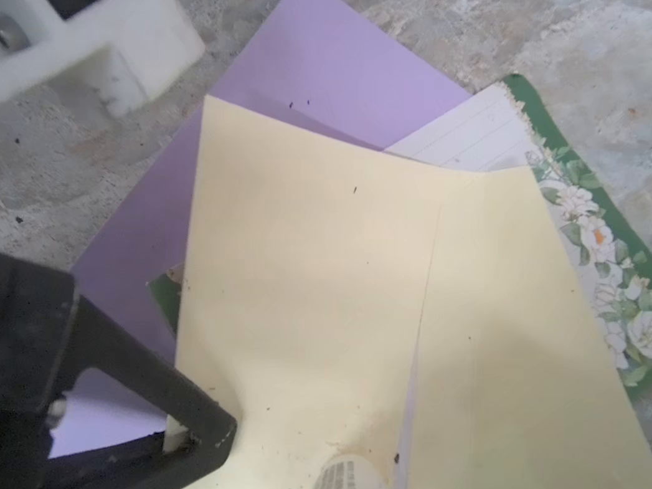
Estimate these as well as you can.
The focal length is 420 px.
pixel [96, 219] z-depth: 170mm
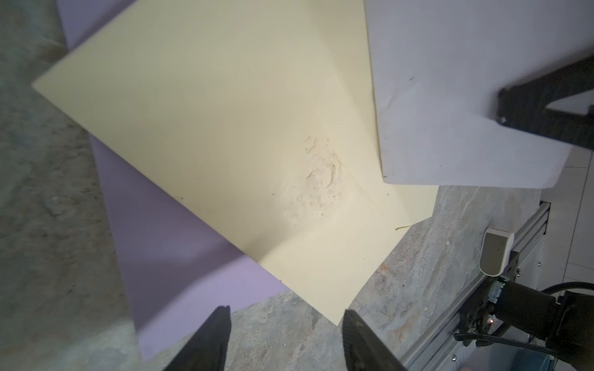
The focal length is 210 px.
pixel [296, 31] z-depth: 107mm
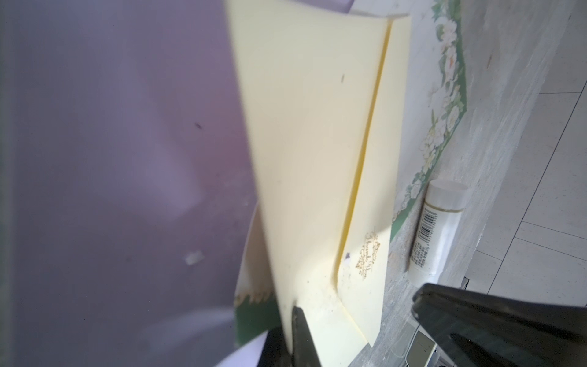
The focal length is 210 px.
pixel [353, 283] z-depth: 135mm
